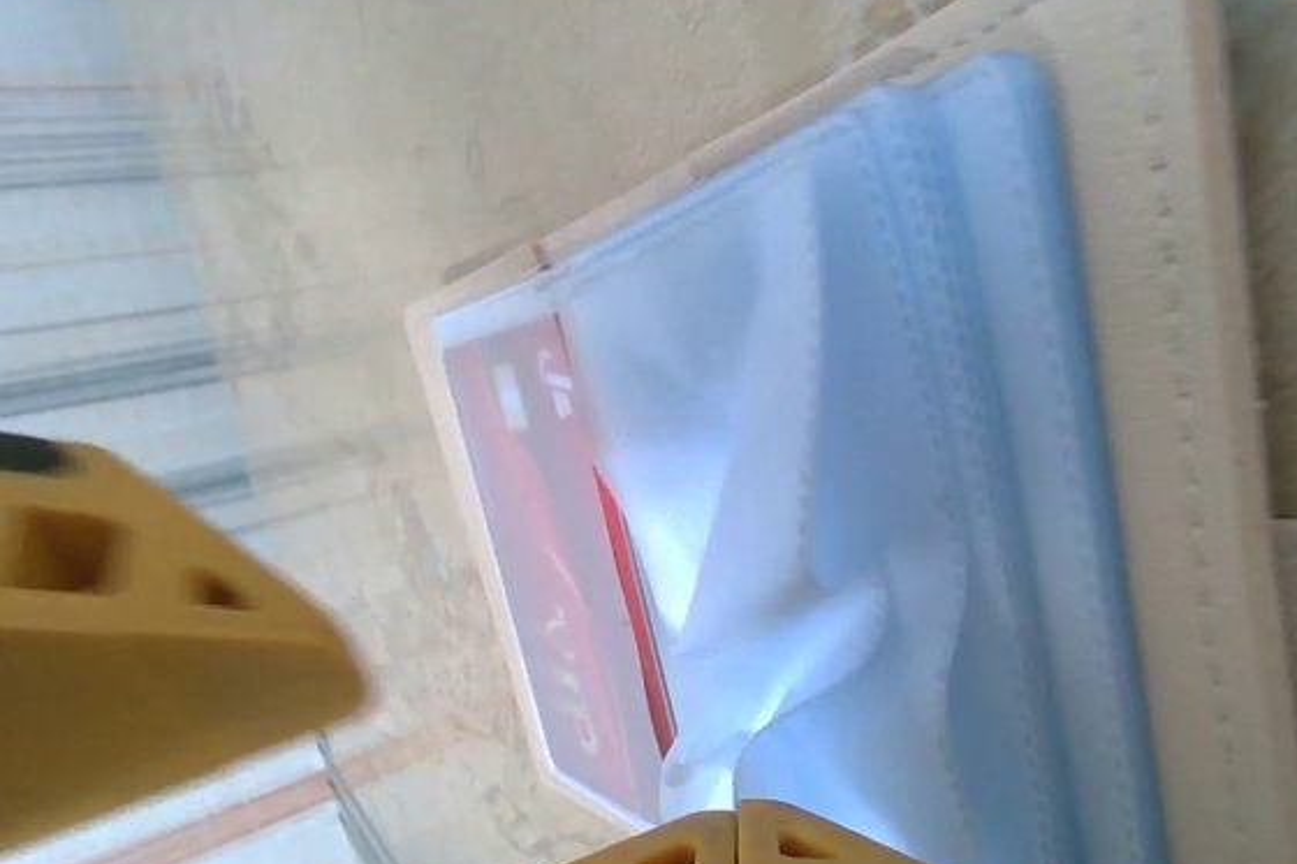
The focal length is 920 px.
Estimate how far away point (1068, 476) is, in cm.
7.3
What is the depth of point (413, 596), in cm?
28.3
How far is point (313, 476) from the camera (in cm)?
35.8
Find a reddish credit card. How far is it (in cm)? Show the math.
Location: (573, 589)
Edges: (504, 330), (633, 814)
Span in the image = sqrt((633 - 504)**2 + (814 - 330)**2) = 501 px
Actual span ~ 9.0 cm
Depth = focal length * actual span / span in the image = 920 * 9.0 / 501 = 16.5 cm
